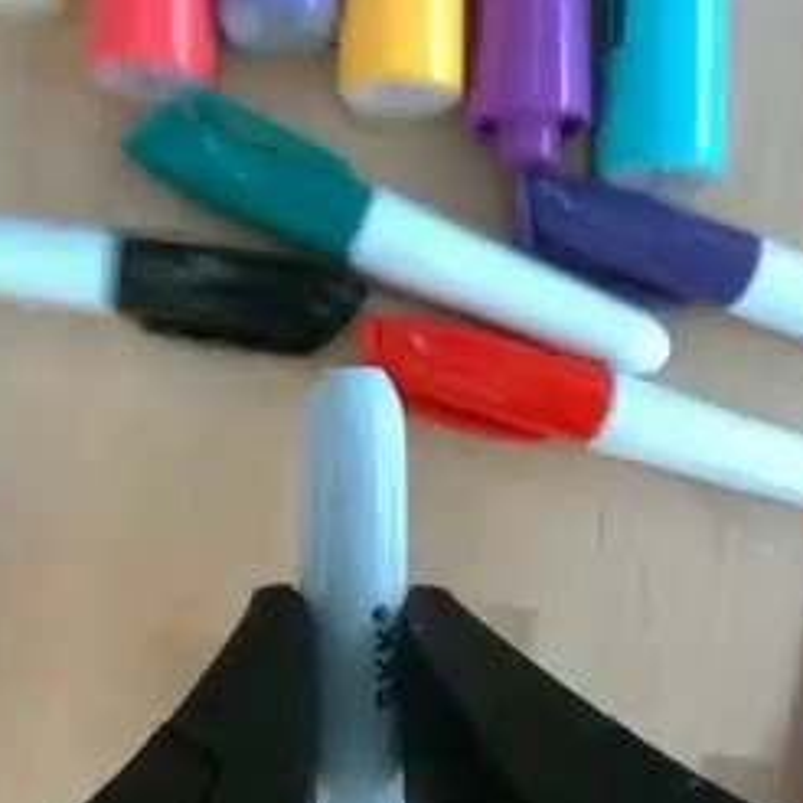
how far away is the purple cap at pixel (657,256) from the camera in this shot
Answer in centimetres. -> The camera is 15.9 centimetres from the purple cap at pixel (657,256).
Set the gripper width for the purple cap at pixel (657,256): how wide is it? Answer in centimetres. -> My estimate is 1.5 centimetres.
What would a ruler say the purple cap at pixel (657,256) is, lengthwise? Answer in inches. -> Maybe 1.4 inches.
